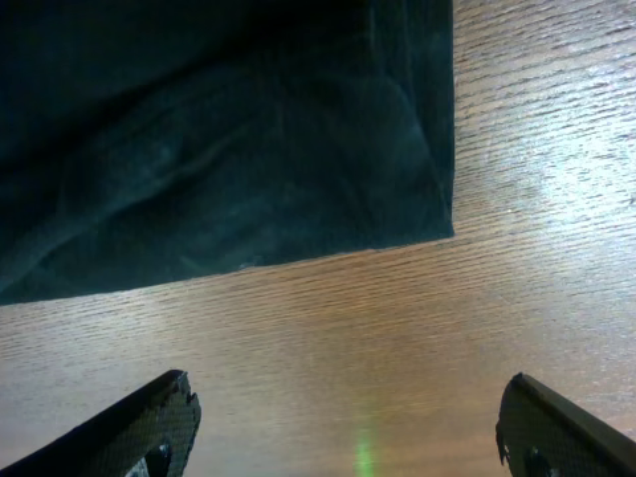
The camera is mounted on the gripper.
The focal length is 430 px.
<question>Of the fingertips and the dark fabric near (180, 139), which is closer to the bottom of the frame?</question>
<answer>The fingertips are nearer the bottom of the frame than the dark fabric near (180, 139).</answer>
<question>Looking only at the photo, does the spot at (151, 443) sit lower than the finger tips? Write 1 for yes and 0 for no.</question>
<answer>1.</answer>
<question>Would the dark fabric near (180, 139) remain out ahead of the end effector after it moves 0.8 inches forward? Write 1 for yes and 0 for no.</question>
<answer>1</answer>
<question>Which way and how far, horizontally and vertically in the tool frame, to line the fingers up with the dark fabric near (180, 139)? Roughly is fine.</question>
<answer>Go 4 centimeters left and 5 centimeters up.</answer>
